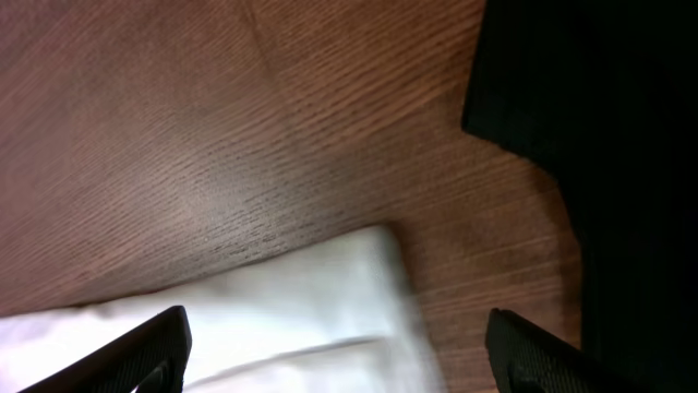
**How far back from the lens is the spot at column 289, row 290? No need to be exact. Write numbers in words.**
Eighteen centimetres.

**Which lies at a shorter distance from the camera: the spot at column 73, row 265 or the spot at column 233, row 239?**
The spot at column 233, row 239.

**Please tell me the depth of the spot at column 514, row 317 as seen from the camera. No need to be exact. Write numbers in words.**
Nine centimetres.

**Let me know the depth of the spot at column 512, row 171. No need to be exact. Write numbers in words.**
Fourteen centimetres.

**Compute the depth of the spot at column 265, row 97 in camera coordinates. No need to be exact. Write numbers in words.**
Seventeen centimetres.

